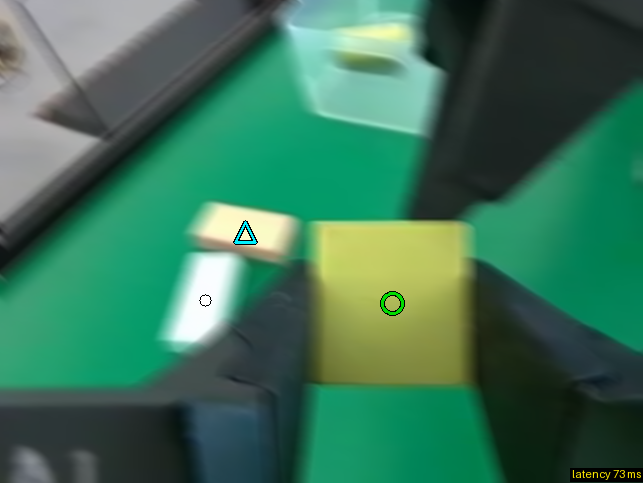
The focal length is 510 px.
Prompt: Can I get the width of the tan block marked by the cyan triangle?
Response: Roughly 3.1 centimeters.

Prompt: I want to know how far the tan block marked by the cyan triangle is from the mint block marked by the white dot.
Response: Roughly 5.2 centimeters.

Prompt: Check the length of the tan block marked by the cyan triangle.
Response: Roughly 6.5 centimeters.

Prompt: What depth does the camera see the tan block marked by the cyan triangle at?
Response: Roughly 32.4 centimeters.

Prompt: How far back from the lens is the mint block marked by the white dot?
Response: Roughly 29.1 centimeters.

